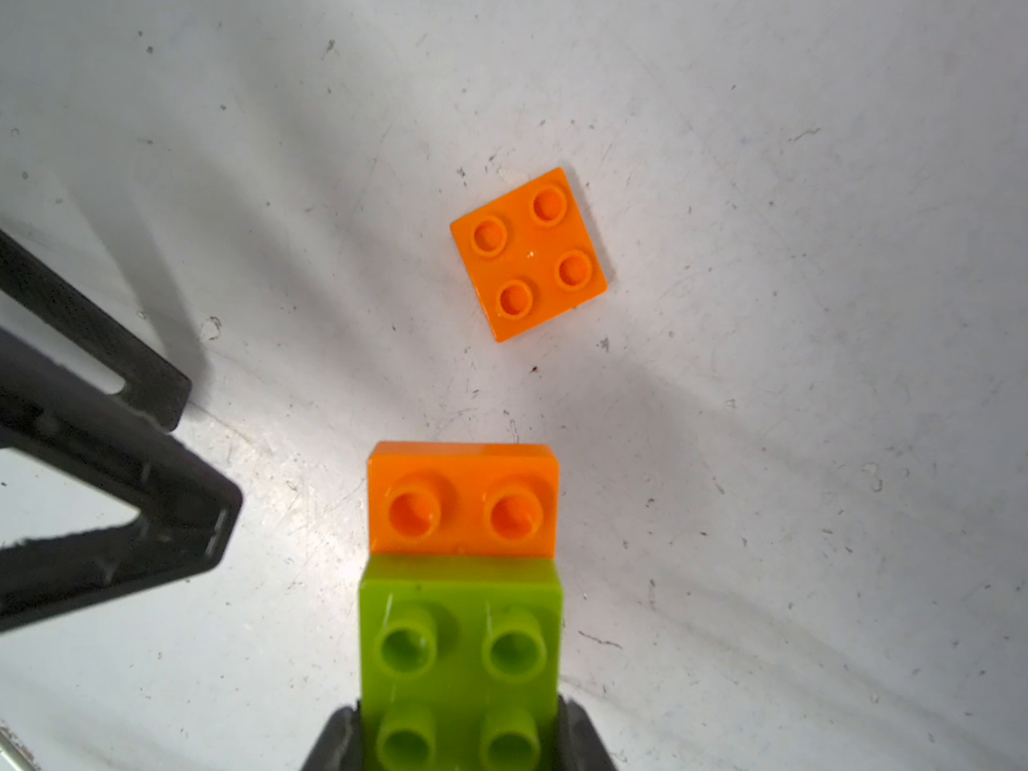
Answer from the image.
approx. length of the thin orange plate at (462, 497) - 3.1 centimeters
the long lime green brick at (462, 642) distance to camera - 8.2 centimeters
